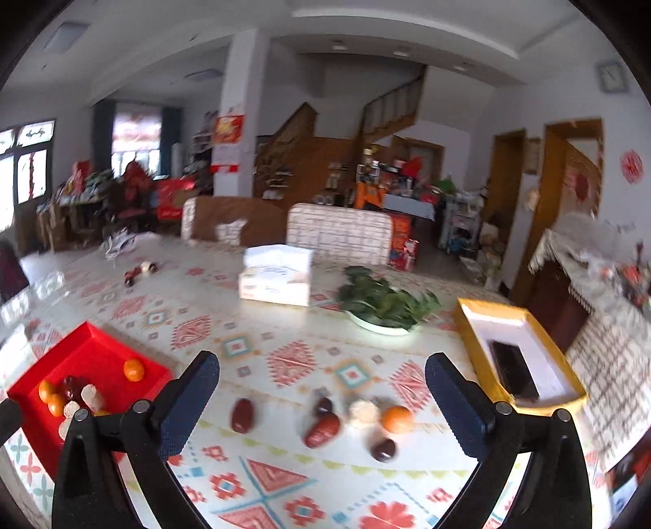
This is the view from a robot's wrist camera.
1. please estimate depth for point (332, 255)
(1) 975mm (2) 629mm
(1) 975mm
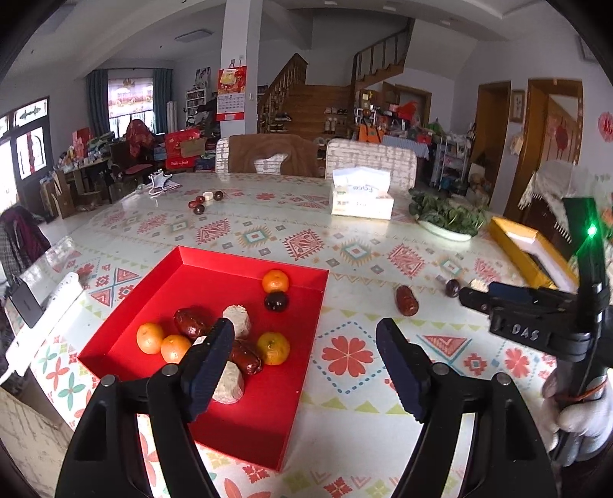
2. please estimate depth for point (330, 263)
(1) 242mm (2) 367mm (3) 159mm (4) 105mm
(2) 367mm
